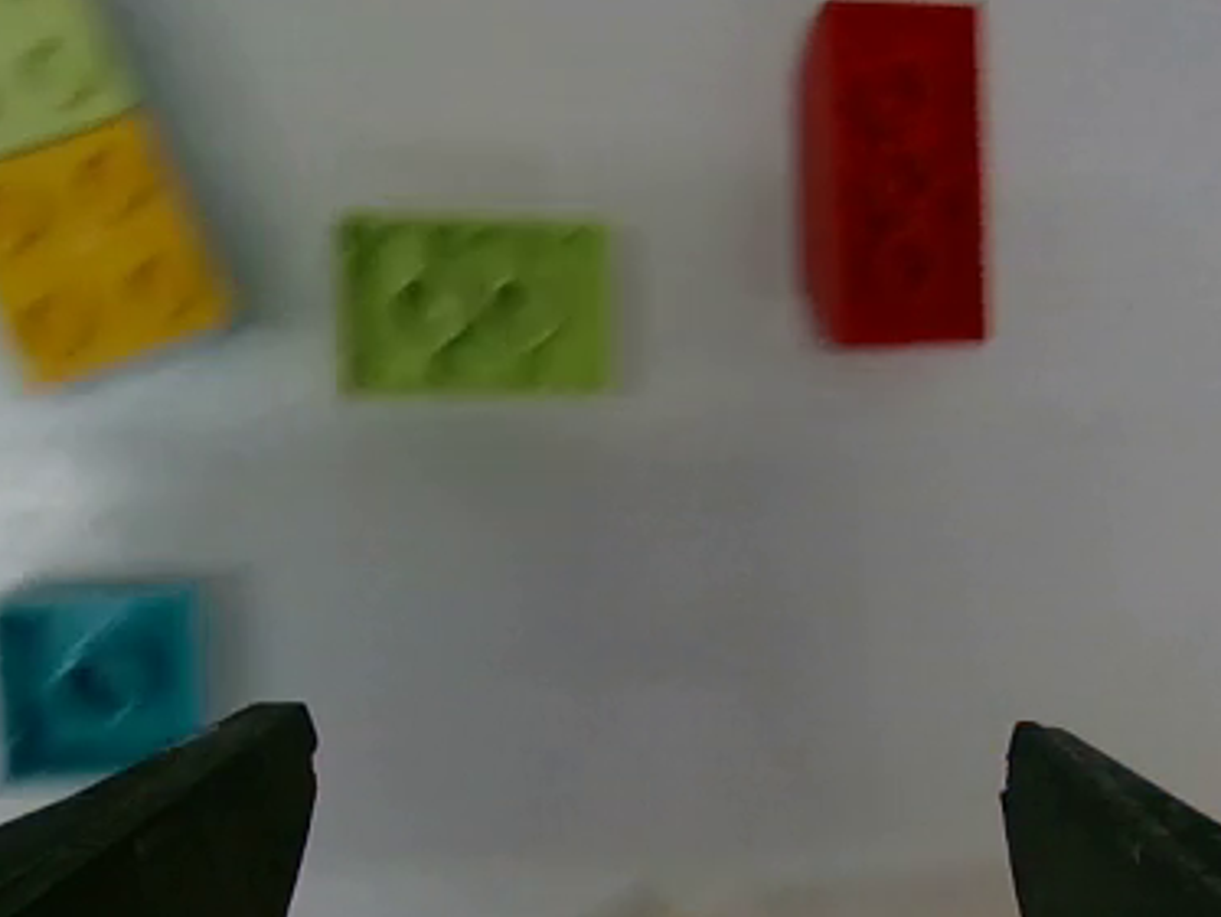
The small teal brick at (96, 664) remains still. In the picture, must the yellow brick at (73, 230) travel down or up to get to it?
down
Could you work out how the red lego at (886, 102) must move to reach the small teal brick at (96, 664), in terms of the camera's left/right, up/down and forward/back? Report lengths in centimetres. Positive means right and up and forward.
-13.3, -10.4, -3.1
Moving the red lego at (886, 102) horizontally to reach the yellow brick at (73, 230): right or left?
left
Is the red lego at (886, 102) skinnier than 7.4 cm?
Yes.
